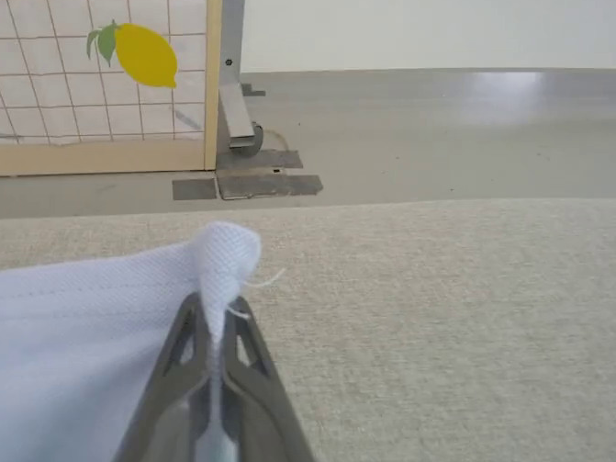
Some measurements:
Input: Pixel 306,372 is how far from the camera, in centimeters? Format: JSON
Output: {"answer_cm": 16.5}
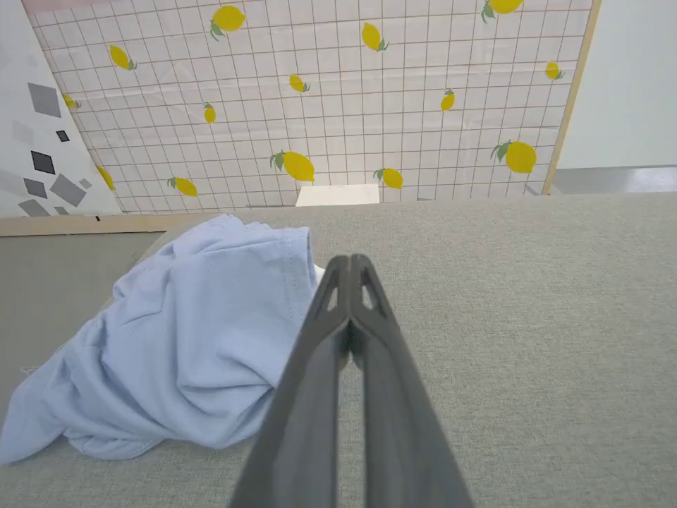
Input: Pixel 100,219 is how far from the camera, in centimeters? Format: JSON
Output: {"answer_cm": 108.4}
